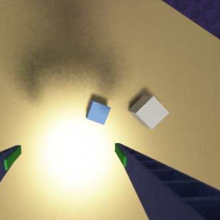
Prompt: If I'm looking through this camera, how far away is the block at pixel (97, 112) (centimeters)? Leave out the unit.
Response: 22.0

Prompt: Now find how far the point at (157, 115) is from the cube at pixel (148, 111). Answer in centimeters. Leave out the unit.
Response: 1.4

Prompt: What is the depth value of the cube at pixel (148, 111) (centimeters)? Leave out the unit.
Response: 22.9

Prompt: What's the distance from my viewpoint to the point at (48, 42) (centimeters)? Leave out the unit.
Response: 22.0

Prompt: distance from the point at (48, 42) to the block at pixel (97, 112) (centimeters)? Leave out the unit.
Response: 12.4

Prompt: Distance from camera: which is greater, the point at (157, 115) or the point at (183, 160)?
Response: point at (183, 160)

